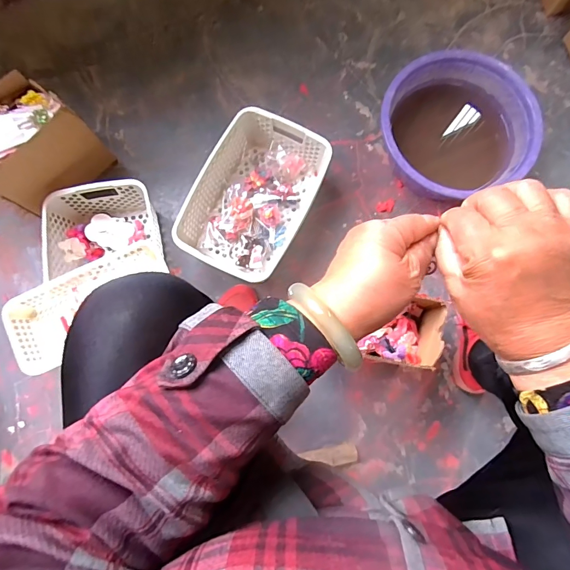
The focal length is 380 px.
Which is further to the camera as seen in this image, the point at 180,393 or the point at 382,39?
the point at 382,39

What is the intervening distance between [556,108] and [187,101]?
0.809m

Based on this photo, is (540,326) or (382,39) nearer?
(540,326)

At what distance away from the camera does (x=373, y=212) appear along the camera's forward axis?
2.567ft

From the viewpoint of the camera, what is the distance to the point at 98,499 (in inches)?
8.28

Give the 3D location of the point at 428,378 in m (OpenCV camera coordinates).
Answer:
(0.274, 0.178, 0.734)

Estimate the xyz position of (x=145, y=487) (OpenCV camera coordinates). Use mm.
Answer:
(-78, 113, 214)

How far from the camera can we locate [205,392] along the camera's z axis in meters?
0.234

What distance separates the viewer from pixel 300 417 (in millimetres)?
712

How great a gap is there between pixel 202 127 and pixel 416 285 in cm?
70.5

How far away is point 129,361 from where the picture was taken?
27.6 cm

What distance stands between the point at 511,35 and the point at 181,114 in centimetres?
77.3

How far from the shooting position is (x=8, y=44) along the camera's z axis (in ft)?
2.725

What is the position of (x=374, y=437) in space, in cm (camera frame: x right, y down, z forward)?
(16.8, 28.6, 72.0)

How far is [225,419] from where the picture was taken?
232mm

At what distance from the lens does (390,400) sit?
729mm

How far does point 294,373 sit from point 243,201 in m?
0.544

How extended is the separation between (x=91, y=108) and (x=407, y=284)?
832mm

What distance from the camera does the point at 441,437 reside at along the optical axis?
724 millimetres

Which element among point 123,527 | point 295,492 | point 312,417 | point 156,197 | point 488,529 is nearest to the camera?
point 123,527

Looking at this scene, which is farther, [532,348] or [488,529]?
[488,529]

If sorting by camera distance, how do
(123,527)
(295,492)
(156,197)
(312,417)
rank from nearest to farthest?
1. (123,527)
2. (295,492)
3. (312,417)
4. (156,197)

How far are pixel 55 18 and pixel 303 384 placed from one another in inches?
40.73
